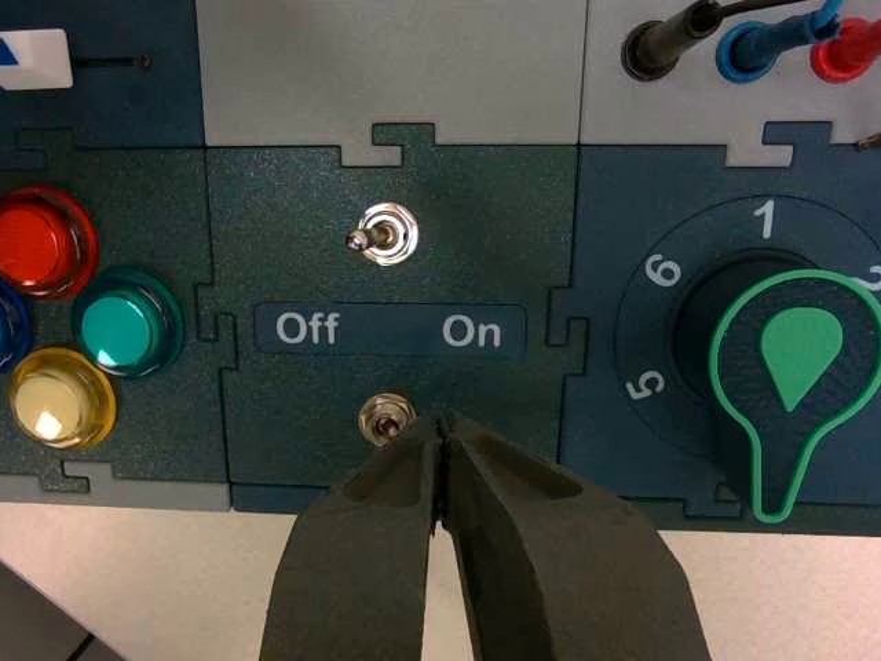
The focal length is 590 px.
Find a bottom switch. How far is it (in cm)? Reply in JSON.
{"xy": [384, 417], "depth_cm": 16.7}
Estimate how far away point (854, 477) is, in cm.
16.2
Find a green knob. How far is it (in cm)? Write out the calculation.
Location: (796, 373)
Edges: (711, 331), (841, 424)
Span in the image = sqrt((841 - 711)**2 + (424 - 331)**2) = 160 px
Physical span ~ 3.9 cm
Distance = focal length * physical span / span in the image = 590 * 3.9 / 160 = 14.4 cm
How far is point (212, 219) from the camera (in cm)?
16.0
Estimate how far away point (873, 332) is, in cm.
13.4
